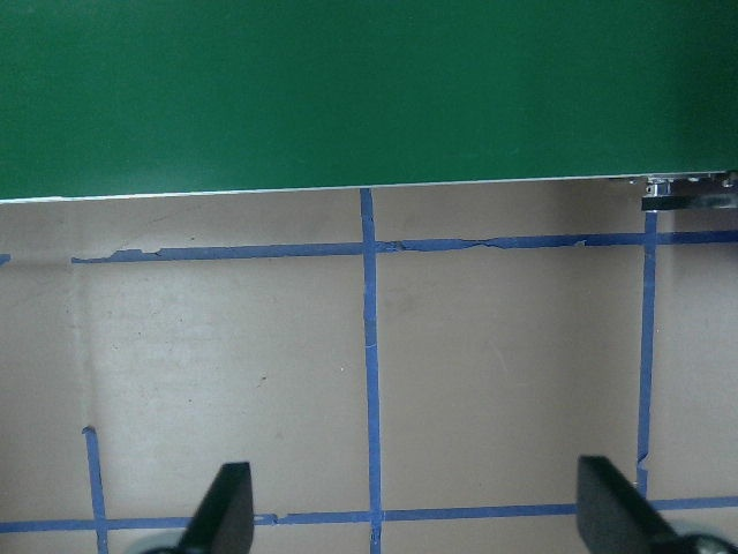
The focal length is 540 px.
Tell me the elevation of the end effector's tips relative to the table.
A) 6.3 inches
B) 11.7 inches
B)
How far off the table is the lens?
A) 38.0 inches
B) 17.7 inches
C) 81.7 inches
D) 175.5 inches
B)
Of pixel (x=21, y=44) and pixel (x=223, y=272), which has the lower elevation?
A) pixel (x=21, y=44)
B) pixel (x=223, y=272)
B)
